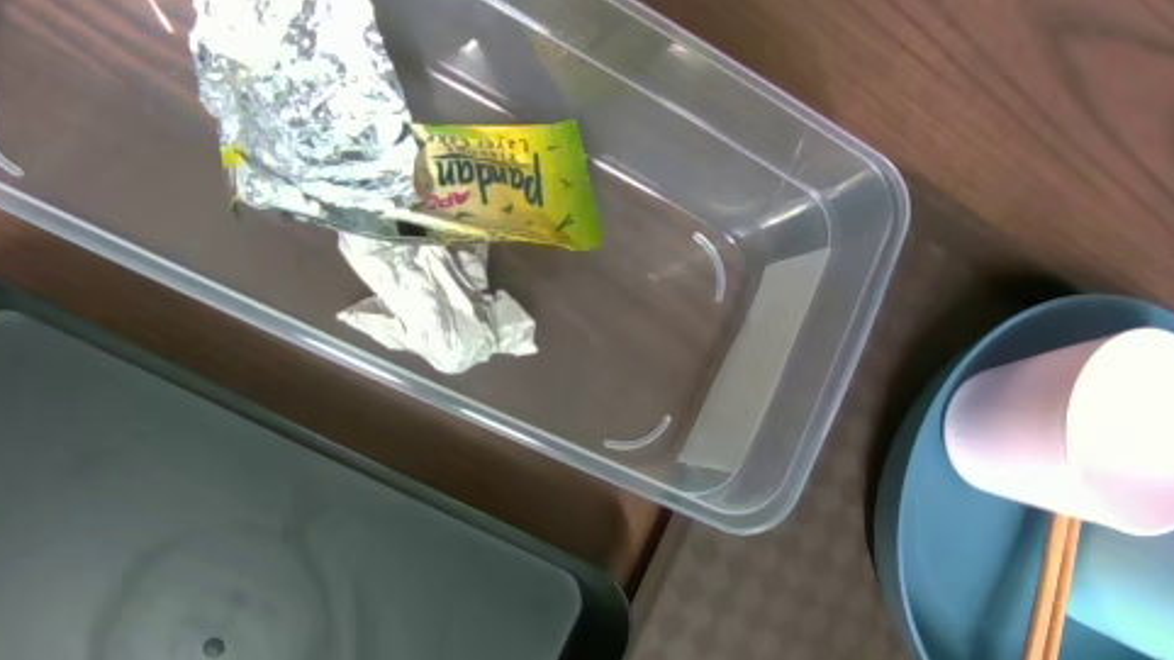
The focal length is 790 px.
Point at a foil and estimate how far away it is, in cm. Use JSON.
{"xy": [434, 315], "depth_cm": 27.7}
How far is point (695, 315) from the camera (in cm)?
34.1
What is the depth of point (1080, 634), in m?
0.377
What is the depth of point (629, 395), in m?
0.334
